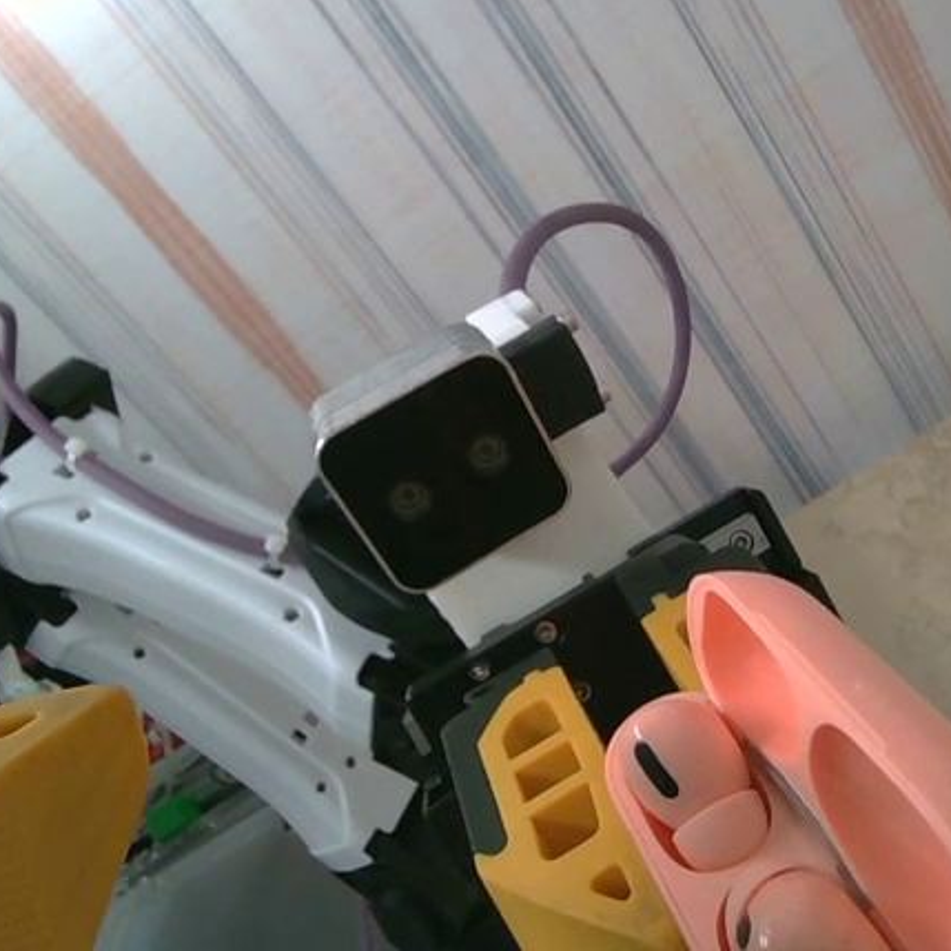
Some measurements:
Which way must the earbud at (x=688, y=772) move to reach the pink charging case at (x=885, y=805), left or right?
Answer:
right
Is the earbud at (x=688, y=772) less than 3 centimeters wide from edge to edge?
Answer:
yes
